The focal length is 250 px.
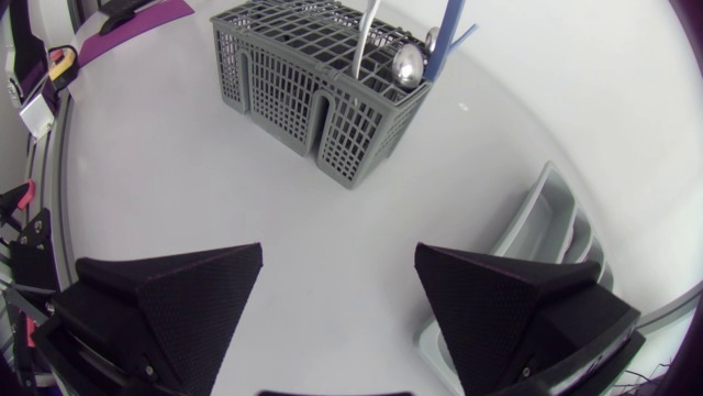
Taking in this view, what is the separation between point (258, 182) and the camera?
0.796ft

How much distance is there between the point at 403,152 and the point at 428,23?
0.57 m

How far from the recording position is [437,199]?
0.28 meters

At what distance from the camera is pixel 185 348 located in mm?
45

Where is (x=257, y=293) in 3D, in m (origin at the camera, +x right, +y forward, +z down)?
(-0.071, 0.189, 0.091)

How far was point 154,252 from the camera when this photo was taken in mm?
180

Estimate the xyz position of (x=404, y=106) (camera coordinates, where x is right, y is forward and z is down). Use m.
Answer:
(0.043, 0.162, -0.054)

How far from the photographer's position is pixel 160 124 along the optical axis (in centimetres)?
25.1

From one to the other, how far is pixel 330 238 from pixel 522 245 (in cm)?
26.3

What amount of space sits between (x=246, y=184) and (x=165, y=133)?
136 millimetres

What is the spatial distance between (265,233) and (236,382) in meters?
0.14

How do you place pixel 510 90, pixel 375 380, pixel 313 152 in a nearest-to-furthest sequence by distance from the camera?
pixel 375 380 → pixel 313 152 → pixel 510 90

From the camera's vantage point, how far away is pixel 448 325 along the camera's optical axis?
0.07 m

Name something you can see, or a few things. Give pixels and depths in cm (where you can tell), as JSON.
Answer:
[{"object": "white utensil", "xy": [361, 46]}, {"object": "grey cutlery basket", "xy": [297, 76], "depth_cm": 19.3}, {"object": "grey drawer organizer", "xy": [549, 230], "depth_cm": 28.2}, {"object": "silver spoon", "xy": [409, 67], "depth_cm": 16.4}]

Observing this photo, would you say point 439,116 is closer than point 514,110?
Yes

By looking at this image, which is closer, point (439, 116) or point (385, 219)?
point (385, 219)

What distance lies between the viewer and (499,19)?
1.438 feet

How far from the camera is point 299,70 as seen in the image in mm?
184
